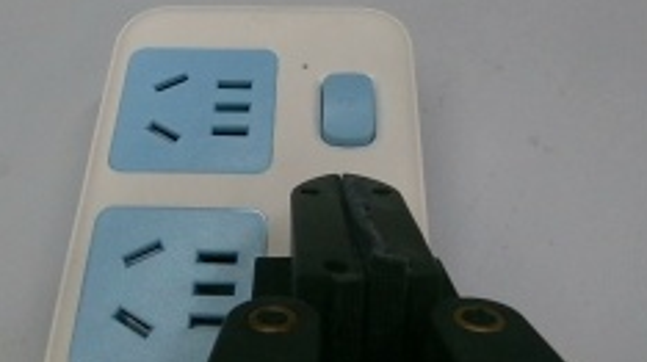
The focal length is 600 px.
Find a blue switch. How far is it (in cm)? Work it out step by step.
Location: (347, 109)
Edge pixels: (322, 109), (374, 109)
Apparent size = 374 − 322 = 52 px
True size ≈ 1.1 cm
Distance = focal length × true size / apparent size = 600 × 1.1 / 52 = 12.7 cm
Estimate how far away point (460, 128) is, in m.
0.16
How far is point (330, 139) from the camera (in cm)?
12.8
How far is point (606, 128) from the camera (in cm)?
15.9
